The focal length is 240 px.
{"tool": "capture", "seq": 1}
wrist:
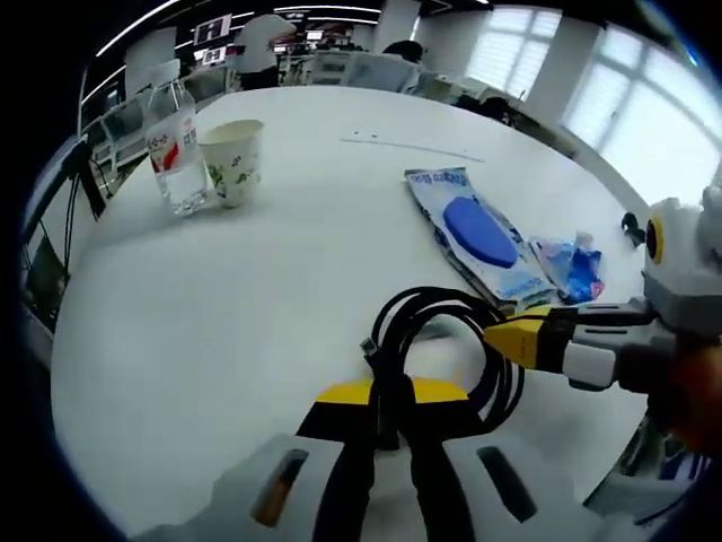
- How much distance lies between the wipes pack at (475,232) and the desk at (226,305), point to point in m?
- About 0.253 m, straight-line.
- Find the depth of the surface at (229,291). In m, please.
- Looks like 0.161 m.
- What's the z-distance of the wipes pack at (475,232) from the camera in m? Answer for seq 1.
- Somewhere near 0.250 m.
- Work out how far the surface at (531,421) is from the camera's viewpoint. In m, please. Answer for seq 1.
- It's about 0.145 m away.
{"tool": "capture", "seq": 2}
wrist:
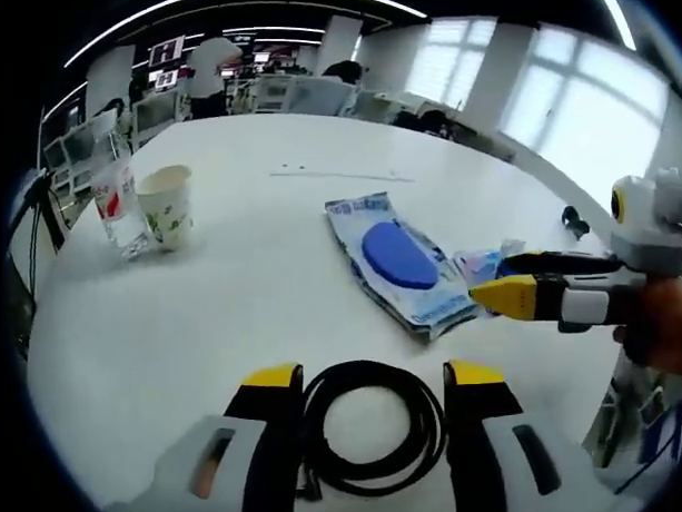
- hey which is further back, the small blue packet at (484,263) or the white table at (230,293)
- The small blue packet is further away.
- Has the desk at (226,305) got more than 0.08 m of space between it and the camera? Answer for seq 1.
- Yes.
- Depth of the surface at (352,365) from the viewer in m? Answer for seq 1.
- Maybe 0.152 m.
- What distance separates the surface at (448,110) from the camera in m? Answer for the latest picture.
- Looks like 2.639 m.
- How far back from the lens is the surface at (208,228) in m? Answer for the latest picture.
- The camera is 0.266 m from the surface at (208,228).
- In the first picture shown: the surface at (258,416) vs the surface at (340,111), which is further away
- The surface at (340,111) is farther.
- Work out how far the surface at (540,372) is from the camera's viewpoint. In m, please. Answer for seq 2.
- The camera is 0.179 m from the surface at (540,372).
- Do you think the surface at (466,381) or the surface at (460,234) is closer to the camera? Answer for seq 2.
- That would be the surface at (466,381).
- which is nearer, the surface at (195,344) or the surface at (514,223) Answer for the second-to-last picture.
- The surface at (195,344).
